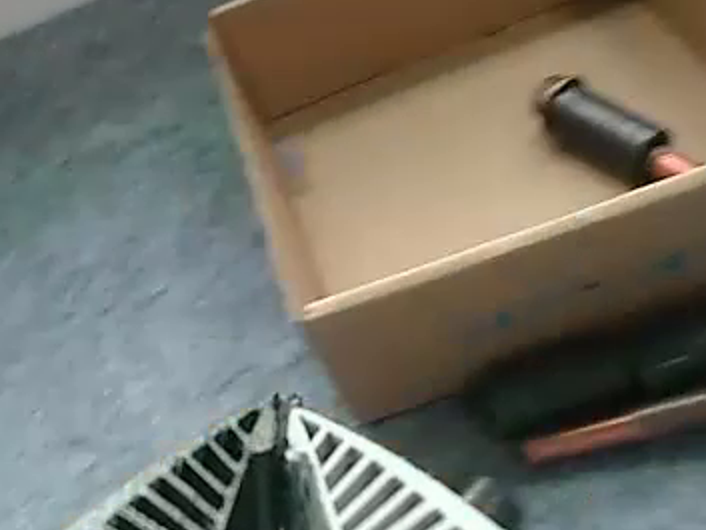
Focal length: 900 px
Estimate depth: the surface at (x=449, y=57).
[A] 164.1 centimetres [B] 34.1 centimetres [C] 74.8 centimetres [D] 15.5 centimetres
B
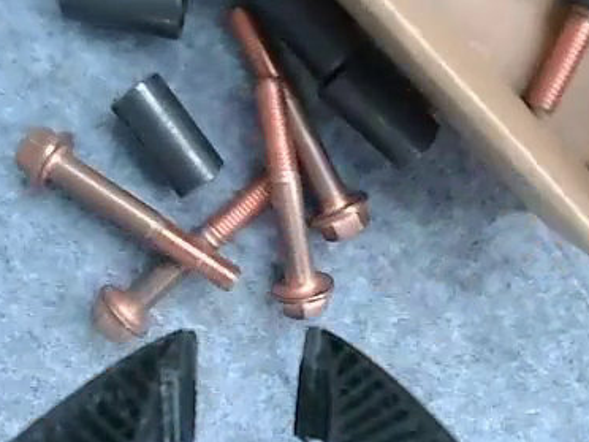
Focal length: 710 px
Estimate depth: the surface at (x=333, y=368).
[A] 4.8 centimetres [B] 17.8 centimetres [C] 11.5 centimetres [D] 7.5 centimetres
C
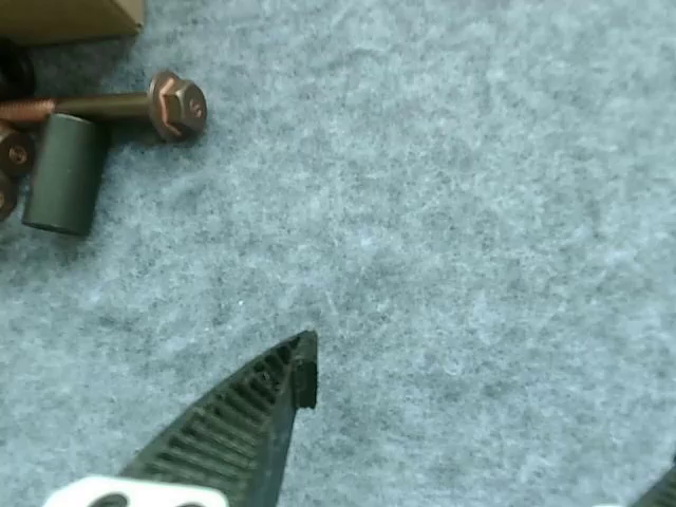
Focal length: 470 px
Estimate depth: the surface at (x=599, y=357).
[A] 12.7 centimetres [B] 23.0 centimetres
A
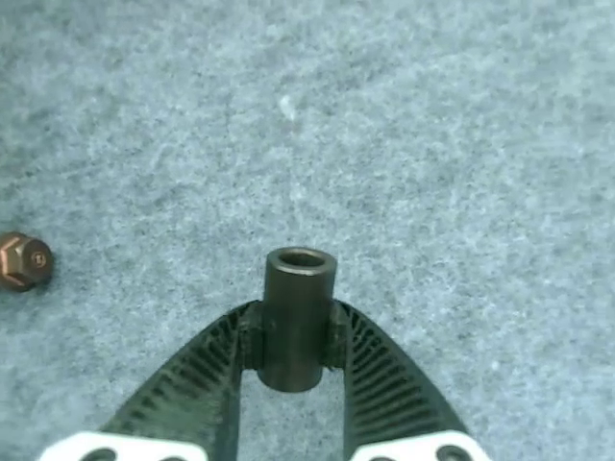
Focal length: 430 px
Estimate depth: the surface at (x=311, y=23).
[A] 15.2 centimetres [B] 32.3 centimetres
A
